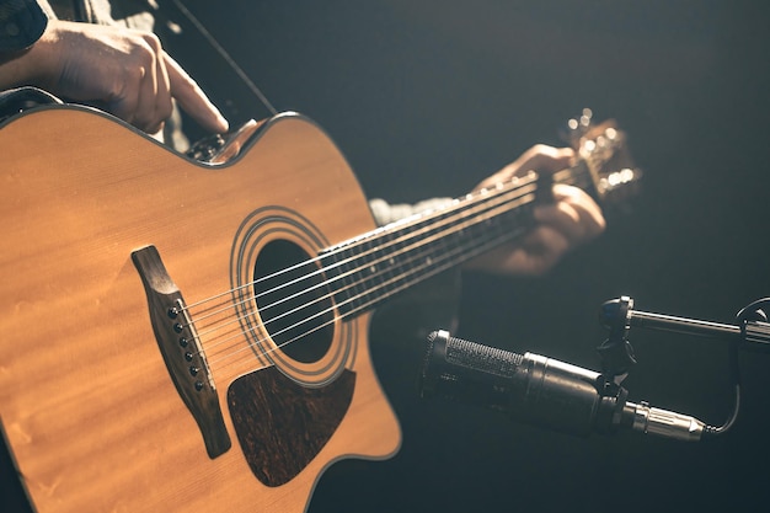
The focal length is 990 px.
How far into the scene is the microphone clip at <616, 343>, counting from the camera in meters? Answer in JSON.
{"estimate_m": 0.720}
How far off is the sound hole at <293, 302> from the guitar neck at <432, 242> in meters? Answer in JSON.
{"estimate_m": 0.202}
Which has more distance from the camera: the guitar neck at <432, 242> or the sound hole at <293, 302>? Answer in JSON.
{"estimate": "guitar neck"}
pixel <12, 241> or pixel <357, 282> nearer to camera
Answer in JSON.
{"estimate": "pixel <12, 241>"}
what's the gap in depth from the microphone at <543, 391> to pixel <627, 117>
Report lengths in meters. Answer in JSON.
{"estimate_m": 0.518}
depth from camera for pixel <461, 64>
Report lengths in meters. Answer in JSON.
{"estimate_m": 1.238}
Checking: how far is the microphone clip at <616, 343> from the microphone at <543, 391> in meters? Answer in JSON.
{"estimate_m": 0.064}
